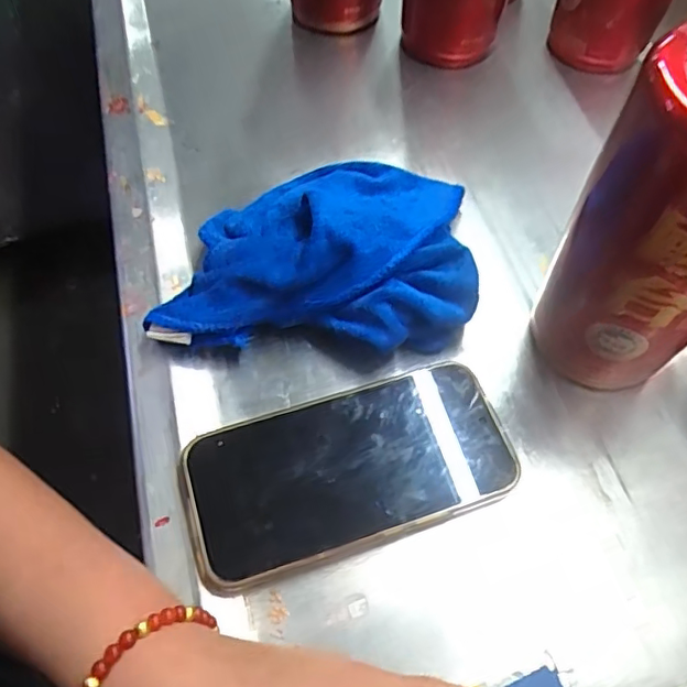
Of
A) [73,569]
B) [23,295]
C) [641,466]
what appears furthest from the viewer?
[23,295]

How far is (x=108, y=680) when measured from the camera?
0.215m

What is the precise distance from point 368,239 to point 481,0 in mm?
236

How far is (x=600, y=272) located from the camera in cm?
27.5

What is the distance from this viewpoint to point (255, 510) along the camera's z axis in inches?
11.51

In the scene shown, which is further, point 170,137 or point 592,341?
point 170,137

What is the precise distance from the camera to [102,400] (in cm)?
139.6

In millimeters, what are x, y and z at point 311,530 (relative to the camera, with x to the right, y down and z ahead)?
(-15, 87, 287)

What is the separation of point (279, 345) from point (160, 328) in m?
0.066

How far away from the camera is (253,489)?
29.8 centimetres

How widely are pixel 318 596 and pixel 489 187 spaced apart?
0.290 meters

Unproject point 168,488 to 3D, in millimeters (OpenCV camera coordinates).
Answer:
(-86, 72, 304)

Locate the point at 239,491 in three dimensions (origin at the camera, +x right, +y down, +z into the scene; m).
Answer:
(-0.050, 0.072, 0.297)

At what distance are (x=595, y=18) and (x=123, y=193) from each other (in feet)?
1.143

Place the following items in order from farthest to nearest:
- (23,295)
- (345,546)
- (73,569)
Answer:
(23,295)
(345,546)
(73,569)

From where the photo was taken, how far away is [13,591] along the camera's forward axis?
0.237 meters

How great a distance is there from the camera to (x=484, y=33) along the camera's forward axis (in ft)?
1.520

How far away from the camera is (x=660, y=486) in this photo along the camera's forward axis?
0.486 metres

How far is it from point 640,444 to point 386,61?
0.355 meters

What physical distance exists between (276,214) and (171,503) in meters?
0.174

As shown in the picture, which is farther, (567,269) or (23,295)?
(23,295)

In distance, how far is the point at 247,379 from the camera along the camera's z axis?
1.114 feet

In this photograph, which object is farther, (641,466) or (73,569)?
(641,466)
